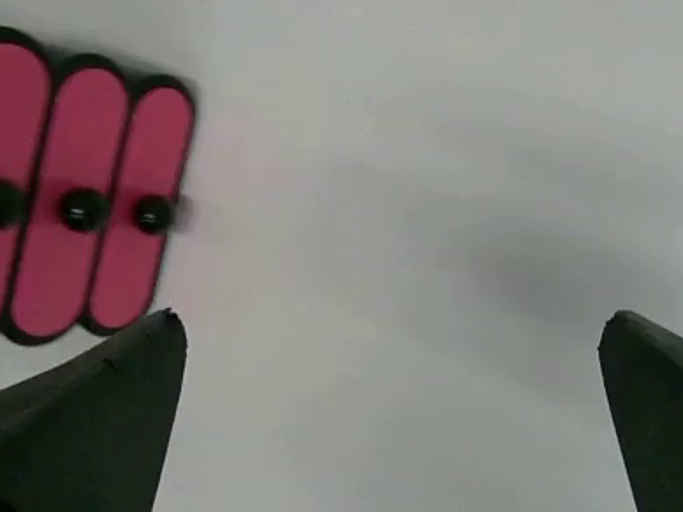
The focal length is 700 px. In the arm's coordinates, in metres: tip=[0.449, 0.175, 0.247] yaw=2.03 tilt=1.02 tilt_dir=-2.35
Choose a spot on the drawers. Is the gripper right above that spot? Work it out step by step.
Drawers: at (50, 208)
Where the gripper would land: (616, 297)
Offset right in the image ≈ -0.313 m
Offset up in the image ≈ 0.055 m
Image right, in the arm's axes = (cos(yaw), sin(yaw)) = (cos(2.03), sin(2.03)) = (-0.443, 0.896)
Image up, in the arm's axes = (-sin(yaw), cos(yaw)) = (-0.896, -0.443)
Move = offset right · image right + offset up · image up = -0.313 · (-0.443, 0.896) + 0.055 · (-0.896, -0.443) = (0.089, -0.305) m
Goal = tip + move = (0.449, 0.175) + (0.089, -0.305) = (0.538, -0.130) m
Length of the move = √(0.089² + (-0.305)²) = 0.318 m
Lined up (within 0.02 m)? 0.318 ≥ 0.02, so no
